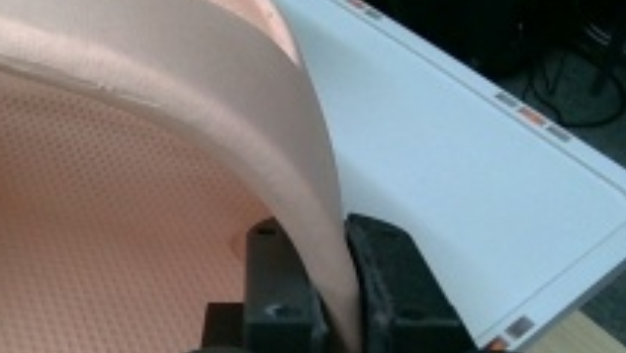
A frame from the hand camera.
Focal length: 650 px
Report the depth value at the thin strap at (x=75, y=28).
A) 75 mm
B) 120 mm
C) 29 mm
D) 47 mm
A
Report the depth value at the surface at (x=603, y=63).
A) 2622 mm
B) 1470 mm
B
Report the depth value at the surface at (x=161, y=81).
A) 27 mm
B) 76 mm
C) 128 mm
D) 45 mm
B
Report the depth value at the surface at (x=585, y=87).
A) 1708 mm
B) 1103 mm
A
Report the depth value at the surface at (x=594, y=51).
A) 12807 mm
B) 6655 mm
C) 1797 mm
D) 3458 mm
C
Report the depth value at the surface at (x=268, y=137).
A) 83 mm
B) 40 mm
A
